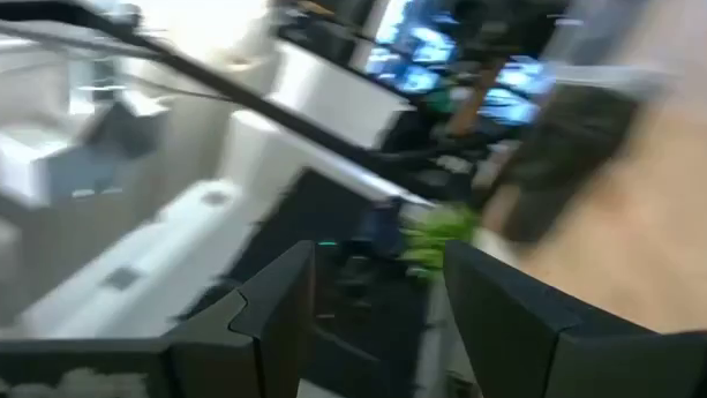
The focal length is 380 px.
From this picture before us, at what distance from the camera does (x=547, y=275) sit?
46.1cm

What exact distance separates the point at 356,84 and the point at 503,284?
11.173ft

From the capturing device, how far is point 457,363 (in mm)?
566

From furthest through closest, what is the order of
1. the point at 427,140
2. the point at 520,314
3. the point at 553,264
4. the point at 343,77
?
1. the point at 343,77
2. the point at 427,140
3. the point at 553,264
4. the point at 520,314

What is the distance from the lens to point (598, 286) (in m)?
0.369

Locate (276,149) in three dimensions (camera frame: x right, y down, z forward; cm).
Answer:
(-68.7, -44.1, 331.4)

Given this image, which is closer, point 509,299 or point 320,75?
point 509,299

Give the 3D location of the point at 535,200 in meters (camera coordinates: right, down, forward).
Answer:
(0.256, 0.001, 0.523)

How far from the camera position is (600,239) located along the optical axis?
401mm

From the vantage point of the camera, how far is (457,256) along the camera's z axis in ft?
0.309

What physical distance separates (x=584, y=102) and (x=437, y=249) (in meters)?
0.266

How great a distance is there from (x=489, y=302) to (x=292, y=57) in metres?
3.528

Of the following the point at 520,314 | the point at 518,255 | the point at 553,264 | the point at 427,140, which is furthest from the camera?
the point at 427,140

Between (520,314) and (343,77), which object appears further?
(343,77)

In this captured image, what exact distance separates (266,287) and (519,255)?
21.72 inches

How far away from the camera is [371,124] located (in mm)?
3375

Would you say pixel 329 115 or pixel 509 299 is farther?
pixel 329 115

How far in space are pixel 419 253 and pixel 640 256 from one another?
277 mm

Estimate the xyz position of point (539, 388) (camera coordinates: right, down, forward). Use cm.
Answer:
(3.2, 3.2, 6.3)

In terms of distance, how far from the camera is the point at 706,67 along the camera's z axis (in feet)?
1.226

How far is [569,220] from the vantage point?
47.5cm

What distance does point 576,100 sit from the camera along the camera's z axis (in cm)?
46.2

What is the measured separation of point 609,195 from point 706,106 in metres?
0.117
